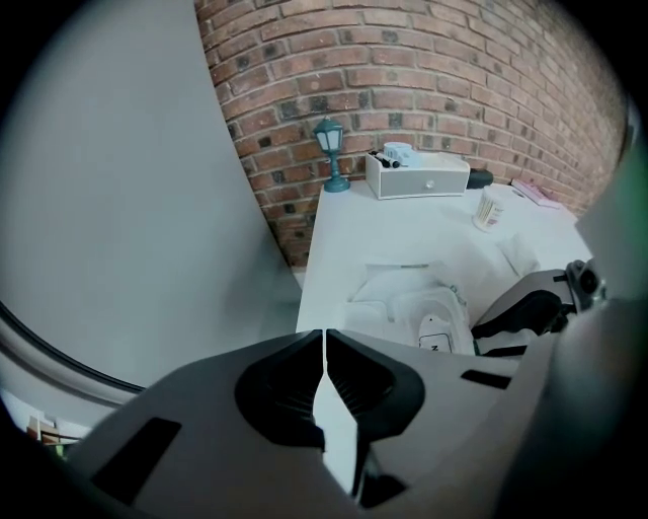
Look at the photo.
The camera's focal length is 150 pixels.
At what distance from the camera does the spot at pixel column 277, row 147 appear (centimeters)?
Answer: 37.4 cm.
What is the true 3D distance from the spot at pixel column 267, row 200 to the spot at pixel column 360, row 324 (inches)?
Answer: They're about 19.9 in apart.
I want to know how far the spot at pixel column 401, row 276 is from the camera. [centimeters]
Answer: About 14.6 cm.
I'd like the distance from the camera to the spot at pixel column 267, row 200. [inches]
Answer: Estimated at 19.7 in.
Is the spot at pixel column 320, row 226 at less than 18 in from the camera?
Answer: Yes
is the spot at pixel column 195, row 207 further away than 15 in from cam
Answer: No
